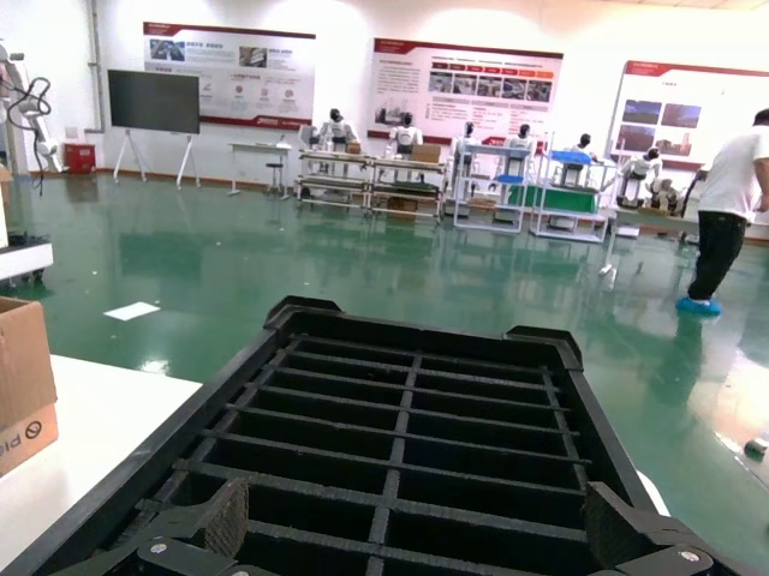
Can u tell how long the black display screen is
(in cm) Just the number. 119.3
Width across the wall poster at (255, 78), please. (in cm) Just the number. 121.1
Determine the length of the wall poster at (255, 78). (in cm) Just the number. 234.3
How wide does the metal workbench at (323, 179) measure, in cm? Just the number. 94.1
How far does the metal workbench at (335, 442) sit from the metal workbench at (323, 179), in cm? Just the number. 596.0
